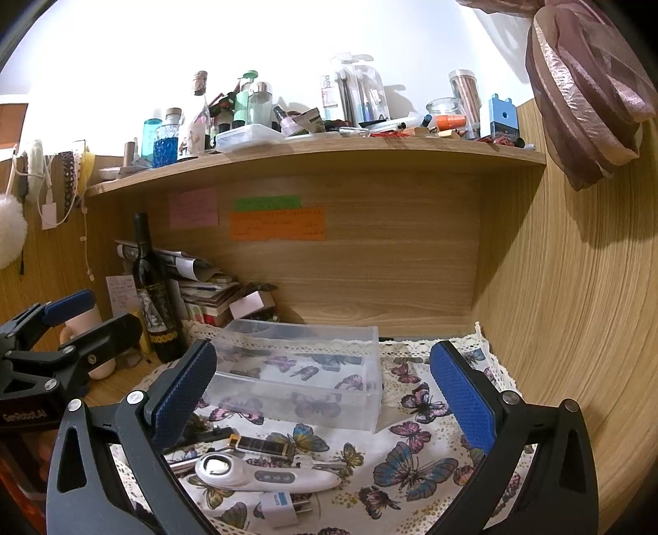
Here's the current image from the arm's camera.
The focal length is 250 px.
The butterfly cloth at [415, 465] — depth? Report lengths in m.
I'd say 0.215 meters.

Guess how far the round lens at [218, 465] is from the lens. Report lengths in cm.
The camera is 19.3 centimeters from the round lens at [218, 465].

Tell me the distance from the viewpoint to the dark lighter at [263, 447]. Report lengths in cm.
Looks like 24.6 centimeters.

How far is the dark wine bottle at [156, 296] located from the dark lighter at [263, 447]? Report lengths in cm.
Roughly 31.3 centimeters in a straight line.

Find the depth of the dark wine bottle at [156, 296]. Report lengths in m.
The depth is 0.385 meters.

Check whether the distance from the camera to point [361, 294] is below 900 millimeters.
Yes

